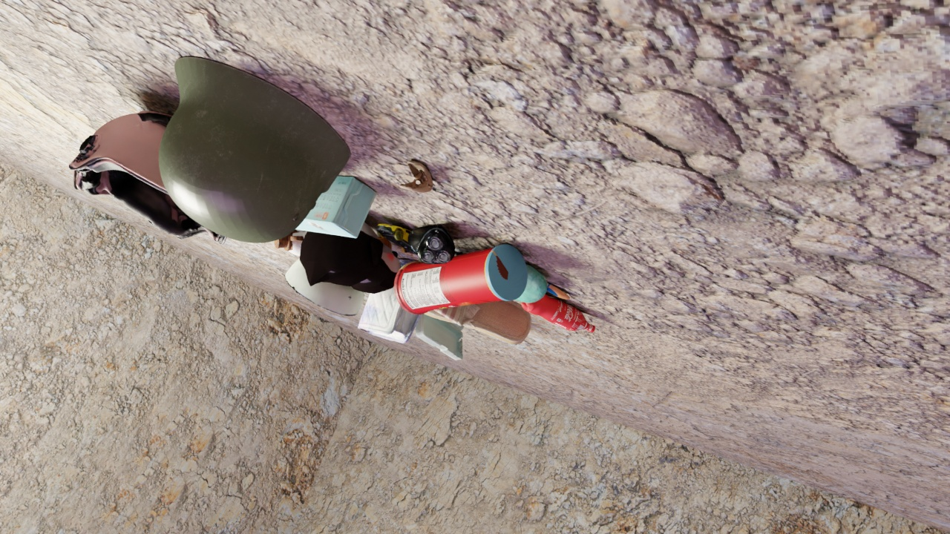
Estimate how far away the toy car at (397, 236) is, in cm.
111.8
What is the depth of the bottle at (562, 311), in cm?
118.1
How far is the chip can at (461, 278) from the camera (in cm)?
103.9
